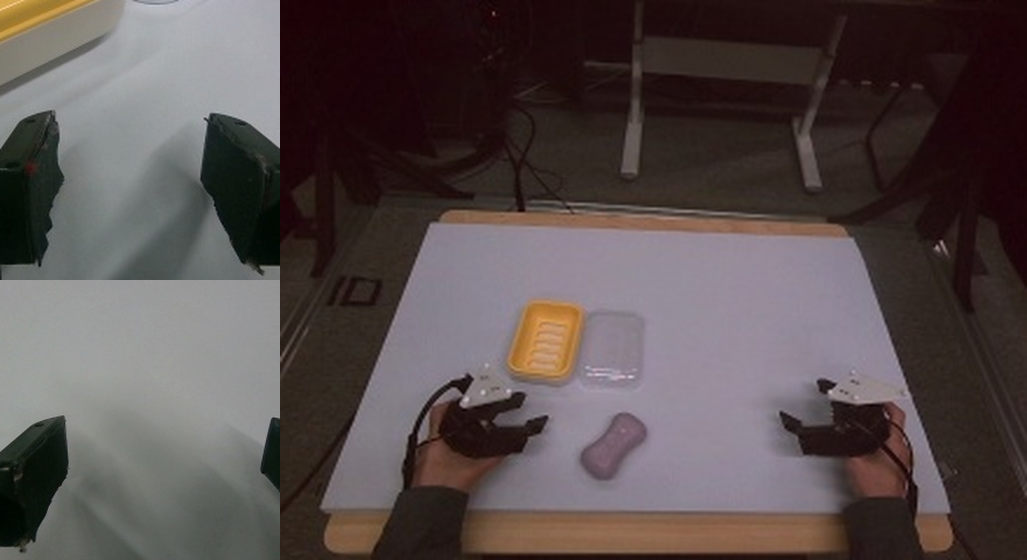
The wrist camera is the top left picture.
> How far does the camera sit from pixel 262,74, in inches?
about 5.6 inches
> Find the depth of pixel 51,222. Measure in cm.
about 9.9 centimeters
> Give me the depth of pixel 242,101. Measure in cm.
about 13.3 centimeters
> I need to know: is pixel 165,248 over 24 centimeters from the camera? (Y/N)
N
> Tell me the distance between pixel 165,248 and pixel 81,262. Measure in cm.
about 2.5 centimeters
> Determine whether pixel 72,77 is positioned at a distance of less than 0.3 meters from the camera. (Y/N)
Y
